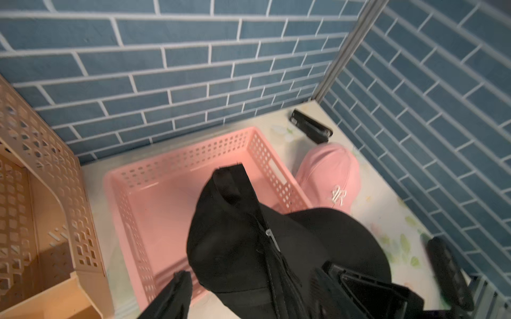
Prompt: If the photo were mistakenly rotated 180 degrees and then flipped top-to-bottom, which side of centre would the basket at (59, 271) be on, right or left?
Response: right

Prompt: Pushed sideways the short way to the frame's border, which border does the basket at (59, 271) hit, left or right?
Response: left

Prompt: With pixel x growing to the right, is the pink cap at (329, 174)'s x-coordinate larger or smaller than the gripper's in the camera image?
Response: larger

